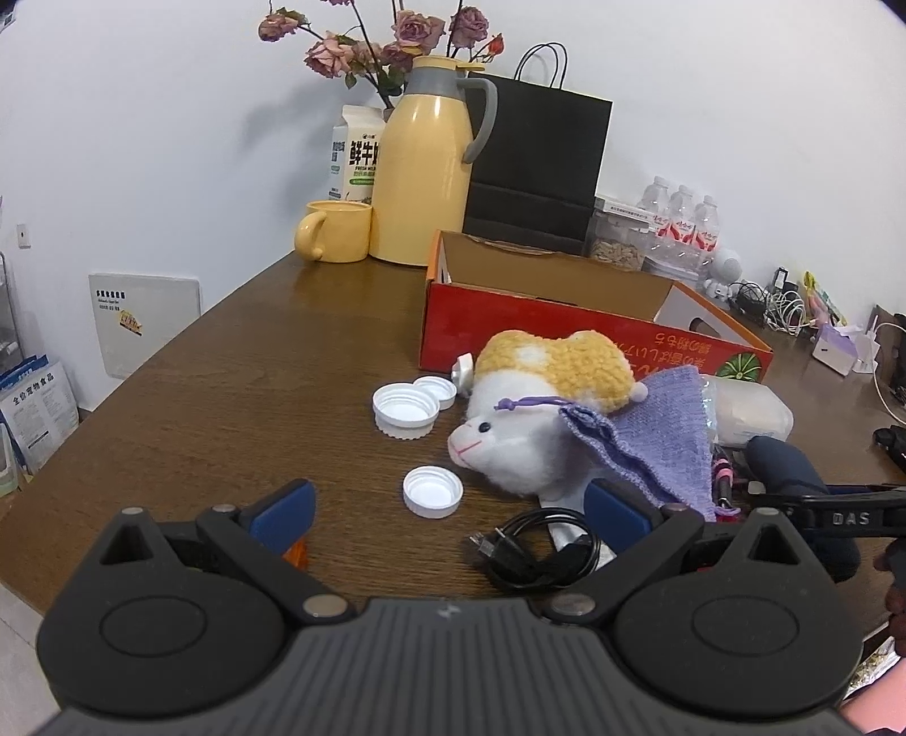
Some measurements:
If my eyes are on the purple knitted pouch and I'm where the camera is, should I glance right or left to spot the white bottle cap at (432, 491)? left
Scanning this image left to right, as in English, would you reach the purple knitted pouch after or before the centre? after
